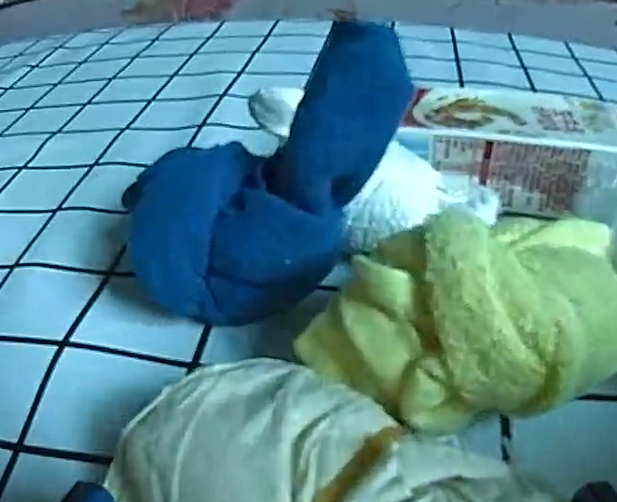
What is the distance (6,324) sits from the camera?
0.595 ft

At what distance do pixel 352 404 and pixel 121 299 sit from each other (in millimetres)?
106

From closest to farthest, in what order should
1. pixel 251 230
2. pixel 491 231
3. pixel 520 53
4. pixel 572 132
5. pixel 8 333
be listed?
pixel 491 231 → pixel 251 230 → pixel 8 333 → pixel 572 132 → pixel 520 53

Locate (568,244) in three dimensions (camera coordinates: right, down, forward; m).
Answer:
(0.069, -0.003, 0.141)

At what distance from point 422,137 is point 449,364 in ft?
0.37

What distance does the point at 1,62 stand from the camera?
0.43 metres

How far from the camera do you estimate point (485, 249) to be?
4.59 inches

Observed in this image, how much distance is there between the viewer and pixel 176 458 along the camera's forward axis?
0.354 feet

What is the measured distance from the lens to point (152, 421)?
0.387 ft

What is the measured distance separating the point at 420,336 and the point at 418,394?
13 millimetres

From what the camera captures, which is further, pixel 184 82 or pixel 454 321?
pixel 184 82

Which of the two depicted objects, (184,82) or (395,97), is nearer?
(395,97)

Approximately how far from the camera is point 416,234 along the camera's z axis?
0.414 ft

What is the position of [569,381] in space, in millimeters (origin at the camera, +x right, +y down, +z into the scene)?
(57, 27, 113)

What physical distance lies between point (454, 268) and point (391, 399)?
1.30 inches

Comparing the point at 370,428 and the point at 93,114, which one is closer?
the point at 370,428

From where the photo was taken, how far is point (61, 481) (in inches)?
5.24

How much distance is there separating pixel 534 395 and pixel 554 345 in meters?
0.01

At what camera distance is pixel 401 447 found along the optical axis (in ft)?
0.33

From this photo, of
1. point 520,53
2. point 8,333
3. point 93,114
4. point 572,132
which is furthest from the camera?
point 520,53

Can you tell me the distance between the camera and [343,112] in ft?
0.46

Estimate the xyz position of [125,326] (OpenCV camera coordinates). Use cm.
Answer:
(-6.0, 2.3, 17.8)
